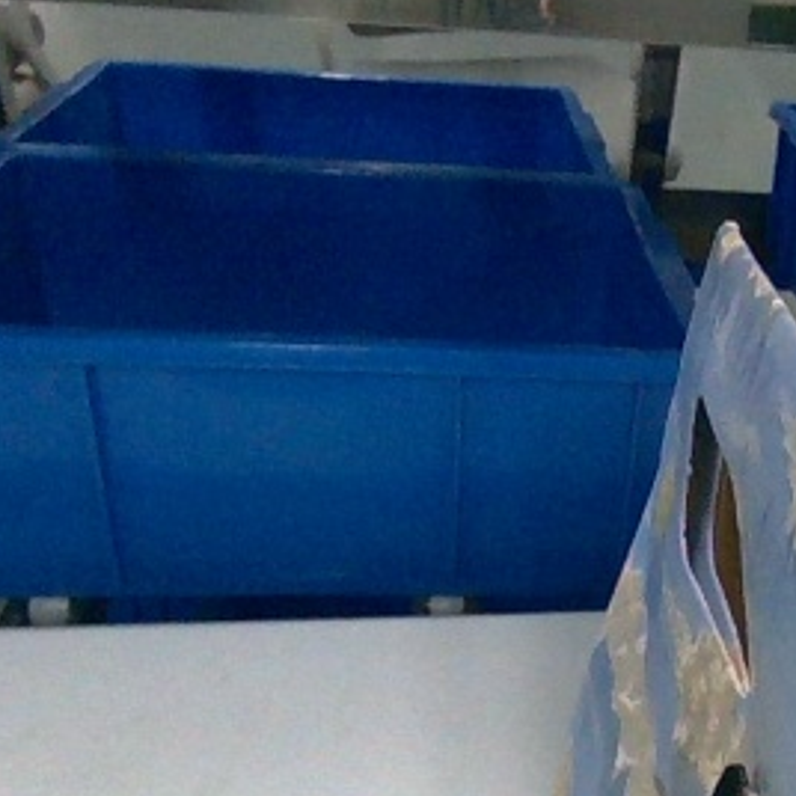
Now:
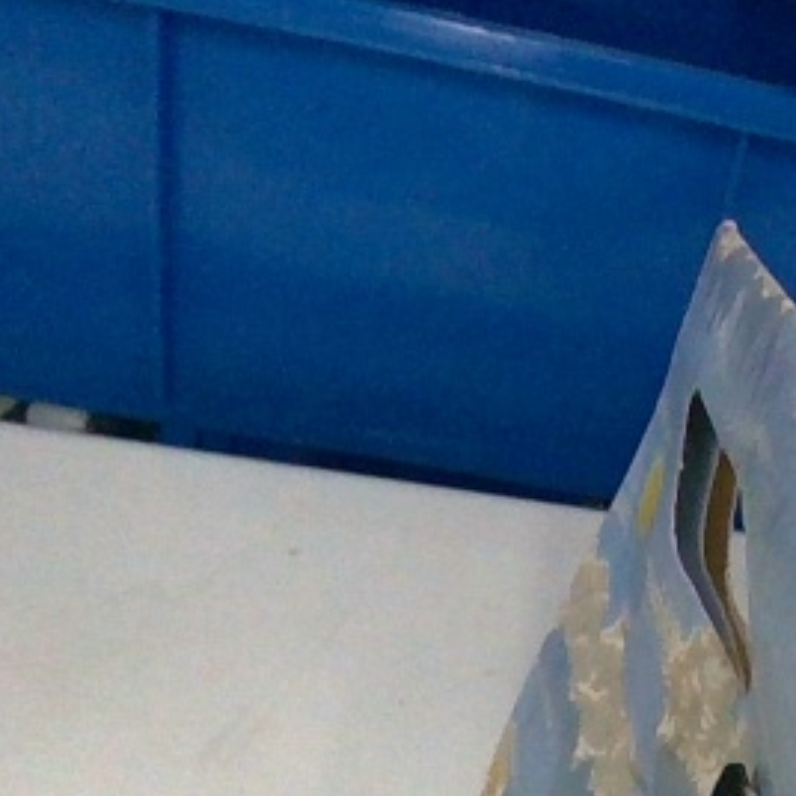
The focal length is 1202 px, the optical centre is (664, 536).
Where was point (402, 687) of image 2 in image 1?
[298, 749]
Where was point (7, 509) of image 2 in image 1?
[43, 682]
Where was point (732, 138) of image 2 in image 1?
[452, 379]
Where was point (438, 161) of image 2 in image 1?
[272, 419]
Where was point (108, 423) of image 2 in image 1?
[84, 605]
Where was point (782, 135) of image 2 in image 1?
[482, 373]
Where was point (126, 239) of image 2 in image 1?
[80, 493]
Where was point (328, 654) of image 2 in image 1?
[251, 737]
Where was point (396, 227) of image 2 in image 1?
[253, 460]
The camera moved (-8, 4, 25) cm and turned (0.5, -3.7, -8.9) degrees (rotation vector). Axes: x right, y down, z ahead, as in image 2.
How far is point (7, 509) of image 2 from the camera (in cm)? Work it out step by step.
Match in image 1: (43, 682)
Lens distortion: small
With the camera's turn undone = (43, 682) rotated by (-0.5, 3.7, 8.9) degrees = (122, 599)
Disparity in x = 122 - 7 = 115 px
Pixels from centre = 122 - 664 = -542 px
Depth = (focal length * move right - pixels from centre * move ahead) / disparity = (1202 * (-8) - (-542) * 25) / 115 = (-9616 - (-13550)) / 115 = 3934 / 115 = 34.2 cm
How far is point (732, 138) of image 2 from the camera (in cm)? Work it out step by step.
Match in image 1: (452, 379)
Lens distortion: small
With the camera's turn undone = (452, 379) rotated by (-0.5, 3.7, 8.9) degrees = (557, 366)
Disparity in y = 366 - 138 = 228 px
Pixels from centre = 366 - 536 = -170 px
Depth = (focal length * move down - pixels from centre * move ahead) / disparity = (1202 * 4 - (-170) * 25) / 228 = (4808 - (-4250)) / 228 = 9058 / 228 = 39.7 cm
